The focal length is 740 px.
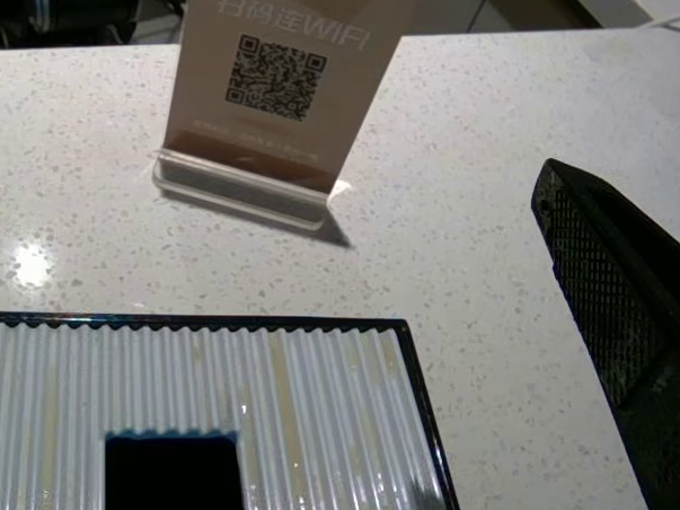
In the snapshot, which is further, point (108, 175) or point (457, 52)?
point (457, 52)

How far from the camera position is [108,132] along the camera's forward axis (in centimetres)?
42.2

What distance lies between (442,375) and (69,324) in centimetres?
25.3

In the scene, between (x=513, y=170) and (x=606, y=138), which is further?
(x=606, y=138)

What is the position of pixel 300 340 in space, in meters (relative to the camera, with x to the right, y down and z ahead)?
(-0.011, 0.022, 0.195)

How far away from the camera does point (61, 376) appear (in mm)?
166

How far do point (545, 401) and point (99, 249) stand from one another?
0.800 feet

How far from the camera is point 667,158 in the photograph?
56.2cm

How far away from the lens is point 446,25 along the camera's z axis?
3.201 ft

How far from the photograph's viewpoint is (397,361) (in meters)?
0.201

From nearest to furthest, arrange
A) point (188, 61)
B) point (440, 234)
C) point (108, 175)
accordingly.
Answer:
1. point (188, 61)
2. point (108, 175)
3. point (440, 234)

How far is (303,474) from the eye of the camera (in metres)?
0.173

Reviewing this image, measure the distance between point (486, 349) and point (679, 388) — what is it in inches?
12.48

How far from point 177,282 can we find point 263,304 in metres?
0.046

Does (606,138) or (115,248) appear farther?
(606,138)

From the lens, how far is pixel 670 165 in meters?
0.558

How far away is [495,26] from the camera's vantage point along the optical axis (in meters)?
0.894

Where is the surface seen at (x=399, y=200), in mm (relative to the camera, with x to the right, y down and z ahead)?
(35, -34, 461)

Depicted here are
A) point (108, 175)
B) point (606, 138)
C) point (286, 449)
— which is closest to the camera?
point (286, 449)

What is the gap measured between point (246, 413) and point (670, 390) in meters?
0.101

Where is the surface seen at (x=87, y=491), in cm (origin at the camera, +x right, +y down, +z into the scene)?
(-5.4, 5.1, 15.3)

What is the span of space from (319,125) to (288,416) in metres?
0.239

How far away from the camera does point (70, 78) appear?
17.21 inches
